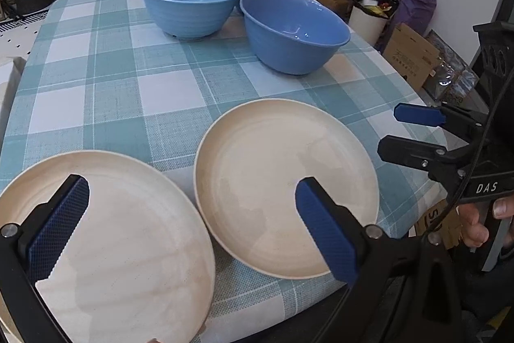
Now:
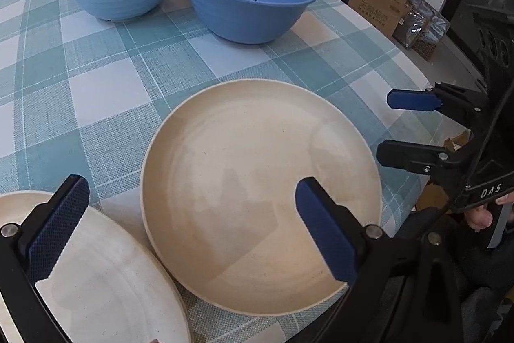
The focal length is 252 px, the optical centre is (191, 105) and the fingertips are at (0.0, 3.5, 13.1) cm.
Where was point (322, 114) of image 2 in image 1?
[339, 136]
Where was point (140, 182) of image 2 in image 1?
[193, 163]
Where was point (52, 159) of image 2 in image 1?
[117, 135]
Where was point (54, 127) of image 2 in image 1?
[122, 112]
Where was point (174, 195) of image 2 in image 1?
[215, 178]
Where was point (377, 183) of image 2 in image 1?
[377, 196]
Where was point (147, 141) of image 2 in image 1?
[200, 135]
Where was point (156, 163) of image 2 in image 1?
[205, 152]
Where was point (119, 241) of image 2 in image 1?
[169, 202]
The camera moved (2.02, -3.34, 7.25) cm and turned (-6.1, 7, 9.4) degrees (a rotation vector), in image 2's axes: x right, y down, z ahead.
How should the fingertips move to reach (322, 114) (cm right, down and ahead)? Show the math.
In image 1: (339, 136)
Lens distortion: noticeable, but triangulation still works here
Corrected for the turn = (339, 136) rotated by (6.1, -7, -9.4) degrees = (301, 87)
Parallax in y = 87 − 114 = -27 px
Pixels from centre = 87 − 105 = -18 px
Depth = (focal length × move down − pixels from centre × move ahead) / parallax = (252 × (-3.34) − (-18) × 7.25) / (-27) = (-841.68 − (-130.5)) / (-27) = -711.18 / (-27) = 26.3 cm
Right of the camera ≈ 15.0 cm
Down from the camera ≈ 1.1 cm
Offset = (right, down, depth) − fingertips = (15.0, 1.1, 26.3) − (0.0, 3.5, 13.1) = (15.0, -2.4, 13.2) cm
Would closing now pinch that exact spot? no
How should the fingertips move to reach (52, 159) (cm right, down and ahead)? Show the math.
In image 1: (117, 135)
Lens distortion: too large to triangulate
Estimated depth ≈ 23.9 cm
Right of the camera ≈ -15.2 cm
Down from the camera ≈ 5.8 cm
Offset = (right, down, depth) − fingertips = (-15.2, 5.8, 23.9) − (0.0, 3.5, 13.1) = (-15.2, 2.3, 10.8) cm
Would closing now pinch that exact spot? no
